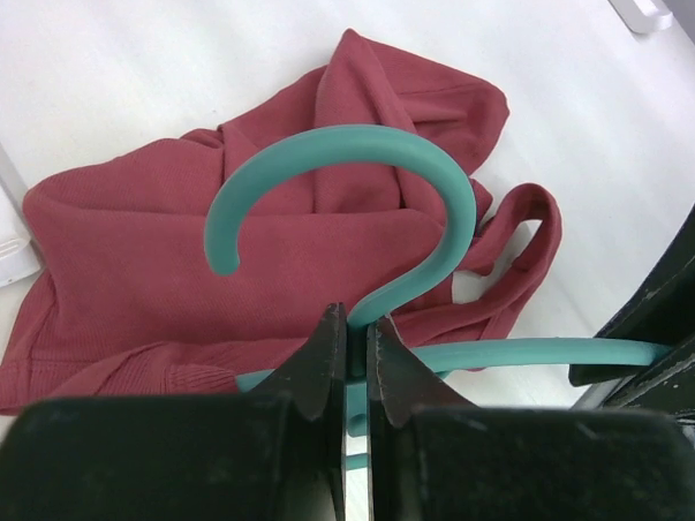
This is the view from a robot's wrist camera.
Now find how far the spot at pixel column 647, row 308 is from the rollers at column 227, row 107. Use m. This photo doesn't show any rollers.
